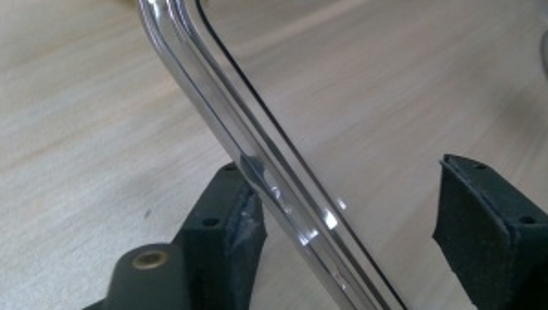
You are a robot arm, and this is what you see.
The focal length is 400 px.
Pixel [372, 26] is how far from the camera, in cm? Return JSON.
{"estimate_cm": 18.6}
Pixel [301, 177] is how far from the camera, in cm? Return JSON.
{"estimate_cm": 13.2}
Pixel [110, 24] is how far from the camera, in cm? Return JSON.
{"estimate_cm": 14.1}
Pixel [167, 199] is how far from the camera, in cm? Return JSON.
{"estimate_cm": 12.0}
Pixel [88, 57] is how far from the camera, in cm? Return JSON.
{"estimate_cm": 13.3}
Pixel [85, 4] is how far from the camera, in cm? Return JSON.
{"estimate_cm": 14.2}
